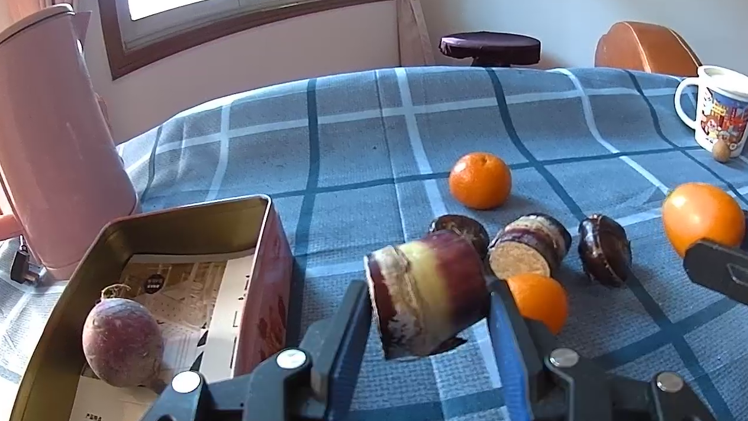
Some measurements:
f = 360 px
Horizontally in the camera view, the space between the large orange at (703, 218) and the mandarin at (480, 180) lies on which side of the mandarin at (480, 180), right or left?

right

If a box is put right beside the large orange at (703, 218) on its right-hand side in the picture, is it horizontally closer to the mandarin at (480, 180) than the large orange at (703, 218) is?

no

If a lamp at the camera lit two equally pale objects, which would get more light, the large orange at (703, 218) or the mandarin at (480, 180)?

the large orange

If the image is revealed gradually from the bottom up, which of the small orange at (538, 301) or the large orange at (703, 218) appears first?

the small orange

